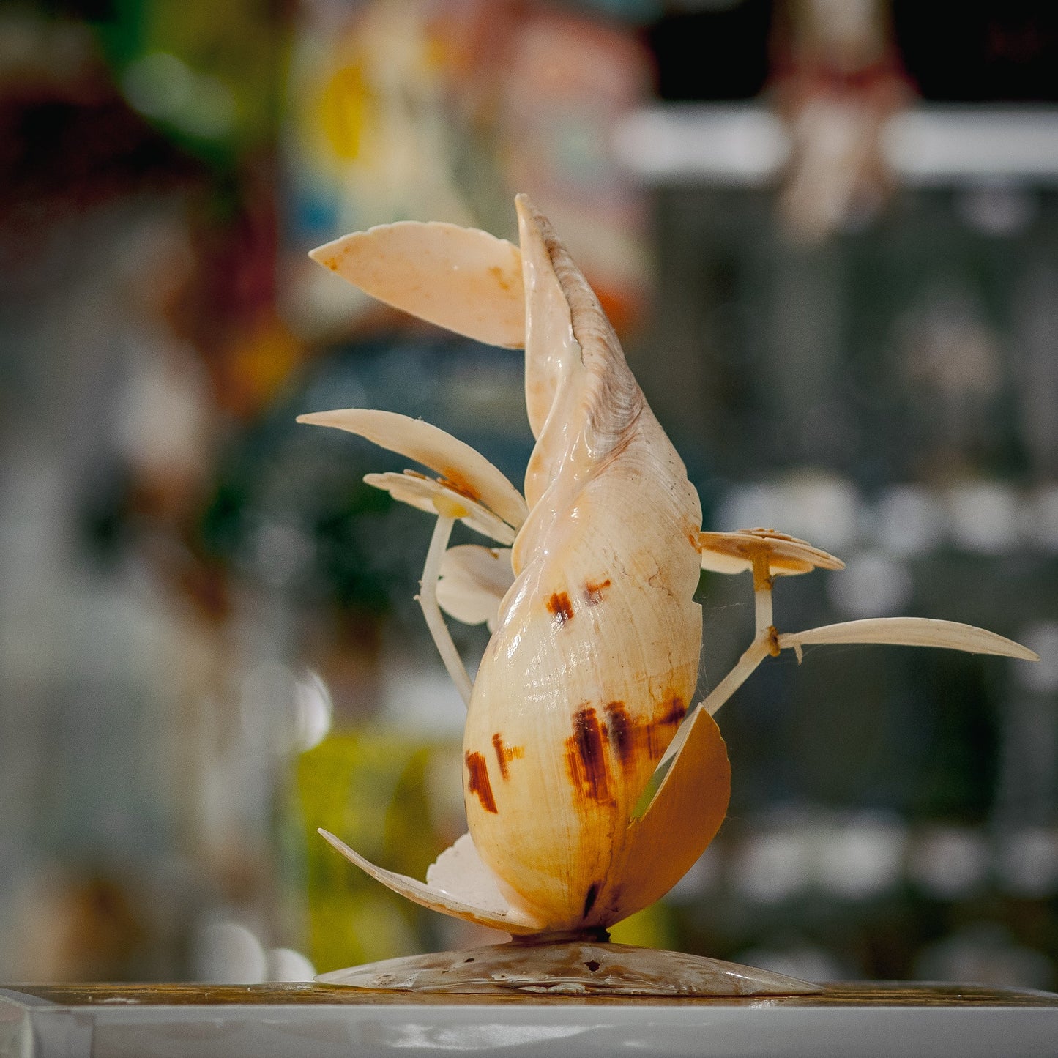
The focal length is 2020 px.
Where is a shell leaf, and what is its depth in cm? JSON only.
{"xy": [438, 275], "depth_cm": 36.1}
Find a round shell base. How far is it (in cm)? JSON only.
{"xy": [570, 974], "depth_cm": 30.8}
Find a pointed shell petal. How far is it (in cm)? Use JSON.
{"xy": [910, 636], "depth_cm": 32.8}
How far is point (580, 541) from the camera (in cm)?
32.0
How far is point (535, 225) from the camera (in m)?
0.346
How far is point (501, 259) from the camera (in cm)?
35.9
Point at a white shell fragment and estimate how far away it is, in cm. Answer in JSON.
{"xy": [446, 898], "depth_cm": 32.0}
